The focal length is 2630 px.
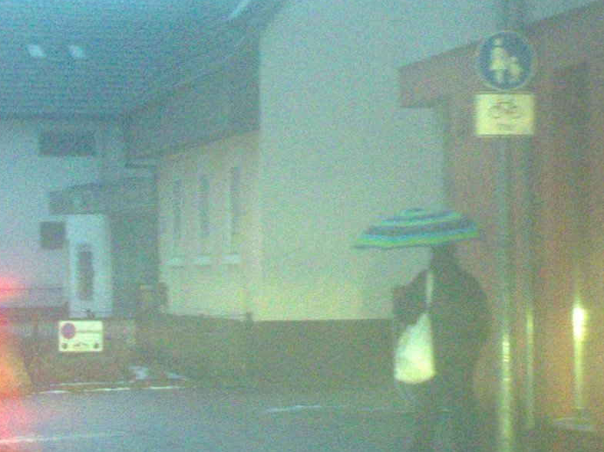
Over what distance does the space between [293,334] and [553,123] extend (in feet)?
54.4

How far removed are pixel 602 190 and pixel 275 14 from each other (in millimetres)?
14312

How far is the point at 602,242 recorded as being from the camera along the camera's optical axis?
844 inches

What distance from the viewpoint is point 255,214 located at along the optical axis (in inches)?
1451

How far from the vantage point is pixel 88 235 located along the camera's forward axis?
7113 centimetres

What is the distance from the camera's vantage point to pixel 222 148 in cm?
3887

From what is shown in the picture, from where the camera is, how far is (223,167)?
39346mm

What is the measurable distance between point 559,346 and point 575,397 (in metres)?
0.49

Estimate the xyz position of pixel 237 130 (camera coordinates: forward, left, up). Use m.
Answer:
(37.68, 0.92, 1.35)

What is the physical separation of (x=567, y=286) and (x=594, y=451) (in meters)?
1.36

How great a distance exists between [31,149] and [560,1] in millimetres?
62197

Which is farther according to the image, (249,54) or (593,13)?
(249,54)

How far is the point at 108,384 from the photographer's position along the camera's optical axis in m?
33.7

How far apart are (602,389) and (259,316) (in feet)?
44.6

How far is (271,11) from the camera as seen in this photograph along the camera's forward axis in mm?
34715

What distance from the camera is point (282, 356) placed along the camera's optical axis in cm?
3485

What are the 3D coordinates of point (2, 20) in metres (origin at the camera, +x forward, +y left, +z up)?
(51.23, 5.84, 4.00)

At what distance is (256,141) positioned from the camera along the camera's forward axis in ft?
120

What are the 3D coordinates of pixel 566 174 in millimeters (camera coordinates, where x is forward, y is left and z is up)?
(21583, -2153, 420)
